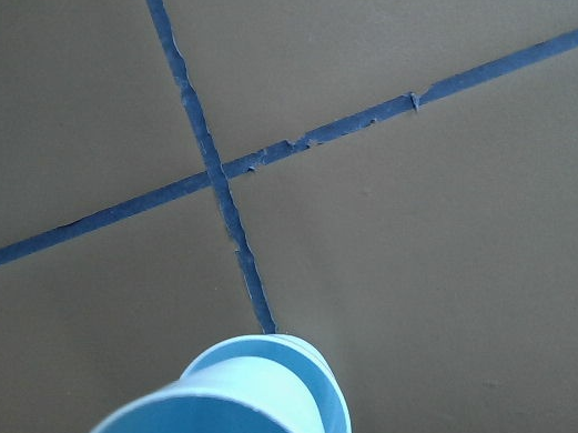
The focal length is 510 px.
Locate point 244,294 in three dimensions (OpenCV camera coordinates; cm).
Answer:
(-2.6, 4.6, 30.3)

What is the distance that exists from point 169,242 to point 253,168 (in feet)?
0.223

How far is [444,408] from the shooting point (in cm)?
28.8

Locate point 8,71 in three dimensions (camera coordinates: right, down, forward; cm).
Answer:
(-18.1, -9.4, 33.0)

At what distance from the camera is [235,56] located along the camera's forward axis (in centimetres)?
31.7

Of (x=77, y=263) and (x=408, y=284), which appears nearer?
(x=408, y=284)

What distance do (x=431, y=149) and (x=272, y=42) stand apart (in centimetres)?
11.6

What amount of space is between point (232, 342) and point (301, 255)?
0.064 m

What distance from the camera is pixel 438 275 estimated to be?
0.294 meters

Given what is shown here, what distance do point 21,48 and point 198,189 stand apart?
0.495 ft

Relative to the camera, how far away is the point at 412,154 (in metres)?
0.301

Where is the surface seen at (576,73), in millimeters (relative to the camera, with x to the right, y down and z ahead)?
(166, -82, 296)

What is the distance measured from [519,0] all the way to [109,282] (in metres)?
0.297

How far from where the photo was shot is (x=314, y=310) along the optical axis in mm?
299

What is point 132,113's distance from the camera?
0.320 meters

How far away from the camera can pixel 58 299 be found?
12.36 inches

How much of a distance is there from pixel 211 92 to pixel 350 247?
0.127 meters

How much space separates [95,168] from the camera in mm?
319

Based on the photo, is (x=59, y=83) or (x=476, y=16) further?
(x=59, y=83)

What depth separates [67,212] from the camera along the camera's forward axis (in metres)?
0.318
